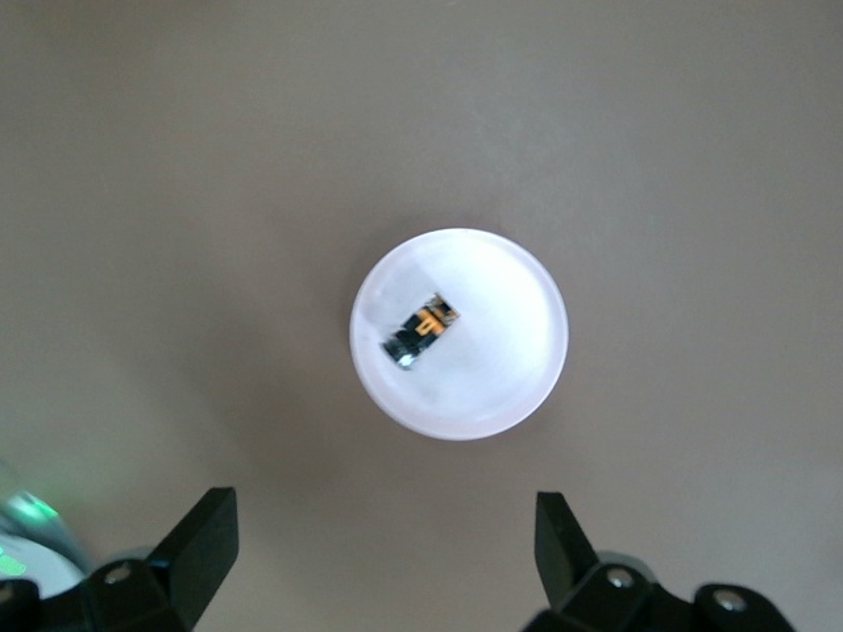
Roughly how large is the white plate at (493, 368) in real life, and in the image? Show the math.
Real span ≈ 18.6 cm
Opposite edges: (351, 334), (567, 334)
Span in the image = 567 − 351 = 216 px
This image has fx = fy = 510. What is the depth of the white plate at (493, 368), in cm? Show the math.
Distance = focal length × real span ÷ span in the image = 510 × 18.6 ÷ 216 = 43.9 cm
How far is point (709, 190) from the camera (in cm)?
41.3
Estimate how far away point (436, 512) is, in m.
0.486
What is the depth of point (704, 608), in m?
0.095
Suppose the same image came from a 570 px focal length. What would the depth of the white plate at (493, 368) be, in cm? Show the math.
Distance = focal length × real span ÷ span in the image = 570 × 18.6 ÷ 216 = 49.1 cm
